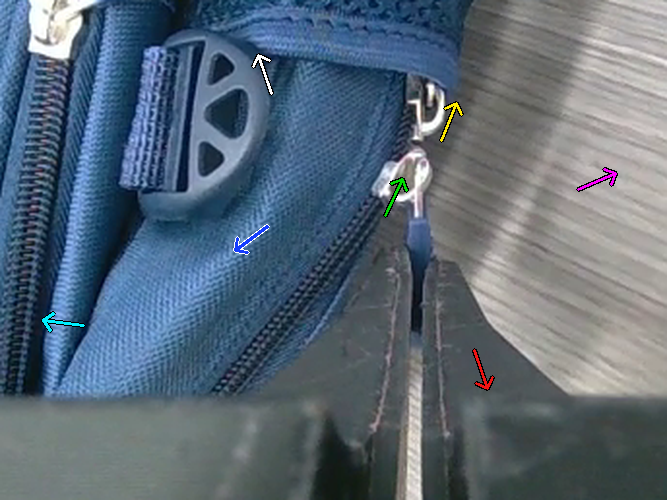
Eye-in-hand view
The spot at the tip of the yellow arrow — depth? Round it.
about 21 centimetres
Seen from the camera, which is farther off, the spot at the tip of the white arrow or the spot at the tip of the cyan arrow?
the spot at the tip of the cyan arrow
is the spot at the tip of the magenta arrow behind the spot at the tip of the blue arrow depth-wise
yep
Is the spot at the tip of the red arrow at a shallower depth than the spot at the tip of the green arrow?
yep
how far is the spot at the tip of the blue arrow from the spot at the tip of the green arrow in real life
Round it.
about 3 centimetres
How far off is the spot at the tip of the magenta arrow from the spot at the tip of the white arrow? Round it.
about 9 centimetres
